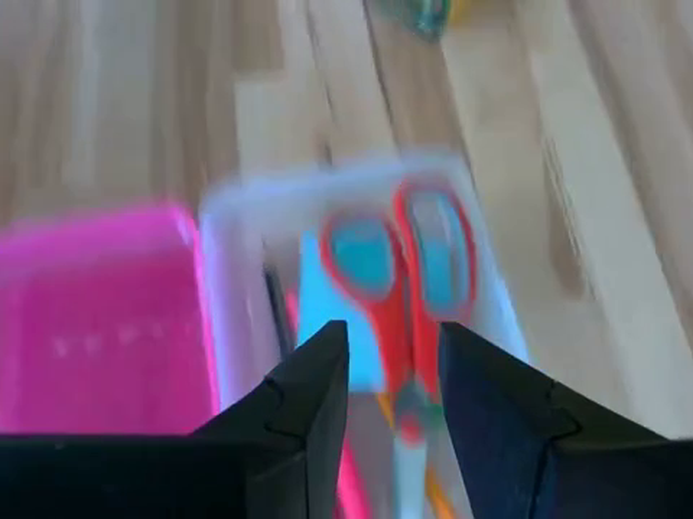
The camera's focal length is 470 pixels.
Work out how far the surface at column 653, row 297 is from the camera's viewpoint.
24.0 cm
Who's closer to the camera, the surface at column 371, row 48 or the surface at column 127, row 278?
The surface at column 127, row 278
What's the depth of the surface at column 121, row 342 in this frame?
24.1 cm
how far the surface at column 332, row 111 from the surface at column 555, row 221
14.3 cm
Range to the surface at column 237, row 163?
27.3 cm
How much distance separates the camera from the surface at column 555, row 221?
25.4 cm
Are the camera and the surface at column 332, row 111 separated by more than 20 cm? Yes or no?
Yes
